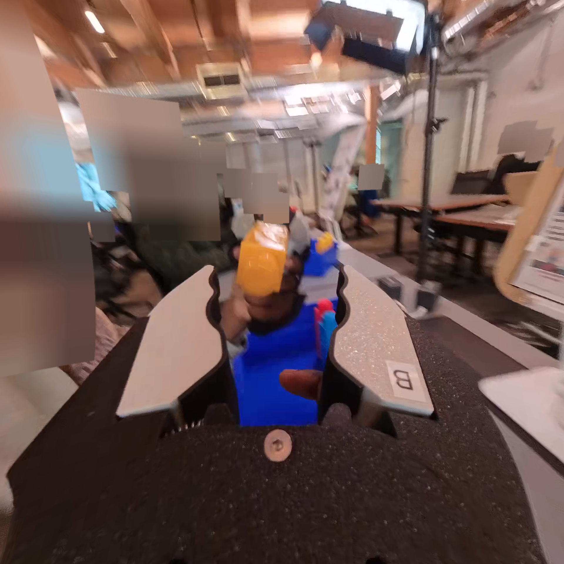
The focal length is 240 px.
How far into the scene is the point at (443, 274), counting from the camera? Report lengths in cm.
252.9 centimetres
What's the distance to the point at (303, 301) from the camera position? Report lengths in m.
0.299 metres
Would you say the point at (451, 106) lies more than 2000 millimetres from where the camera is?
Yes
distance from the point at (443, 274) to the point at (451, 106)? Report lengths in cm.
444.4 centimetres
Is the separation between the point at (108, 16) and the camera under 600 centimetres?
Yes
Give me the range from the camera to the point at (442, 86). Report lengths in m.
4.334 metres
